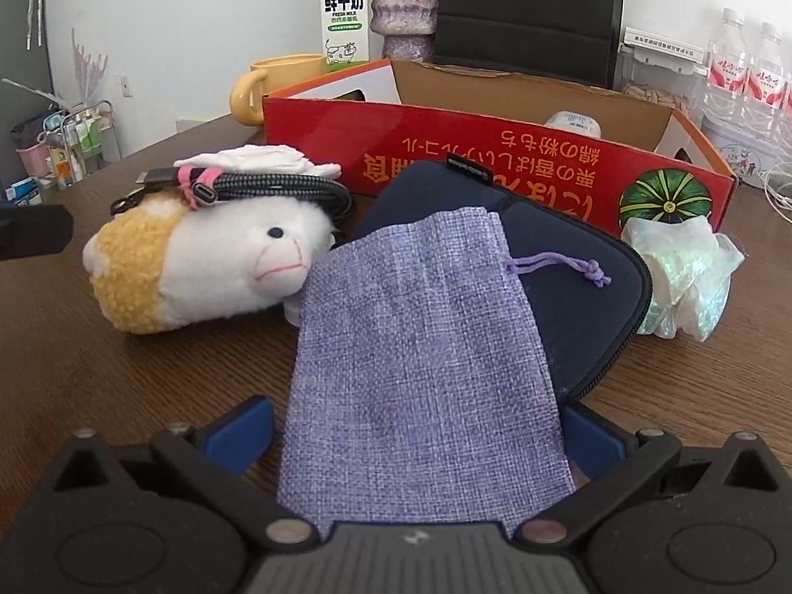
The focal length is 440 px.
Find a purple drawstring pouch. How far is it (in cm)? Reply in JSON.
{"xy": [417, 370], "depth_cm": 14.2}
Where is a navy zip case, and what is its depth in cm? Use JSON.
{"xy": [582, 288], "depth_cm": 14.7}
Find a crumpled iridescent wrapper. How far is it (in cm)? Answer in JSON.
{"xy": [680, 277], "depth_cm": 16.2}
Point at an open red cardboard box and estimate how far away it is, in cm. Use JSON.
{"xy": [499, 160], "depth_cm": 25.3}
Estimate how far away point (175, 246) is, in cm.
16.5
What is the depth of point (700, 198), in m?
0.214
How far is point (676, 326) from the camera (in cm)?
18.2
